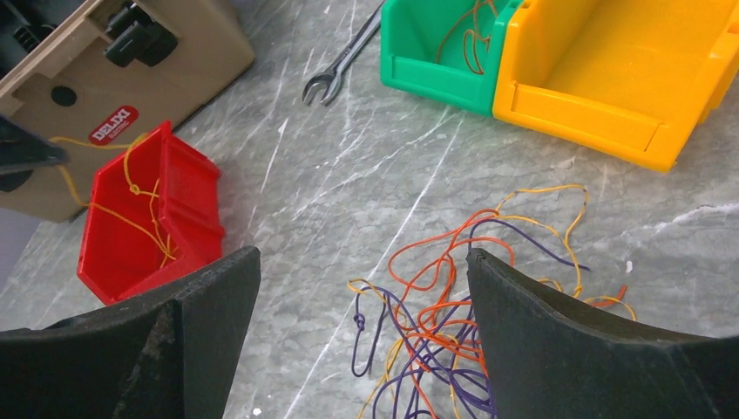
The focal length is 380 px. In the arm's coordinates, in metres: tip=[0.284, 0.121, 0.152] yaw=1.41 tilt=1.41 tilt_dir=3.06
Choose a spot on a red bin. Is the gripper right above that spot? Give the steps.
Red bin: at (124, 266)
Going straight down, the gripper lands at: (461, 327)
Offset right in the picture ~ -0.349 m
Offset up in the picture ~ 0.087 m
Picture right, in the arm's axes = (cos(yaw), sin(yaw)) = (cos(1.41), sin(1.41)) = (0.160, 0.987)
Picture up, in the arm's axes = (-sin(yaw), cos(yaw)) = (-0.987, 0.160)
Move = offset right * picture right + offset up * picture up = -0.349 * (0.160, 0.987) + 0.087 * (-0.987, 0.160) = (-0.142, -0.331) m
Target = tip + move = (0.284, 0.121) + (-0.142, -0.331) = (0.142, -0.210) m
Length of the move = sqrt((-0.142)**2 + (-0.331)**2) = 0.360 m
Lined up (within 0.02 m)? 0.360 >= 0.02, so no
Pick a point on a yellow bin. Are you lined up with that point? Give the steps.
Yellow bin: at (620, 67)
Going straight down, the gripper lands at: (461, 327)
Offset right in the picture ~ 0.145 m
Offset up in the picture ~ 0.179 m
Picture right, in the arm's axes = (cos(yaw), sin(yaw)) = (cos(1.41), sin(1.41)) = (0.160, 0.987)
Picture up, in the arm's axes = (-sin(yaw), cos(yaw)) = (-0.987, 0.160)
Move = offset right * picture right + offset up * picture up = 0.145 * (0.160, 0.987) + 0.179 * (-0.987, 0.160) = (-0.153, 0.172) m
Target = tip + move = (0.284, 0.121) + (-0.153, 0.172) = (0.131, 0.293) m
Length of the move = sqrt((-0.153)**2 + 0.172**2) = 0.230 m
Lined up (within 0.02 m)? 0.230 >= 0.02, so no
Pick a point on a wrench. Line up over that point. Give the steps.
Wrench: at (327, 80)
Going straight down, the gripper lands at: (461, 327)
Offset right in the picture ~ -0.124 m
Offset up in the picture ~ 0.290 m
Picture right, in the arm's axes = (cos(yaw), sin(yaw)) = (cos(1.41), sin(1.41)) = (0.160, 0.987)
Picture up, in the arm's axes = (-sin(yaw), cos(yaw)) = (-0.987, 0.160)
Move = offset right * picture right + offset up * picture up = -0.124 * (0.160, 0.987) + 0.290 * (-0.987, 0.160) = (-0.306, -0.076) m
Target = tip + move = (0.284, 0.121) + (-0.306, -0.076) = (-0.022, 0.045) m
Length of the move = sqrt((-0.306)**2 + (-0.076)**2) = 0.315 m
Lined up before the move (within 0.02 m)? 0.315 >= 0.02, so no
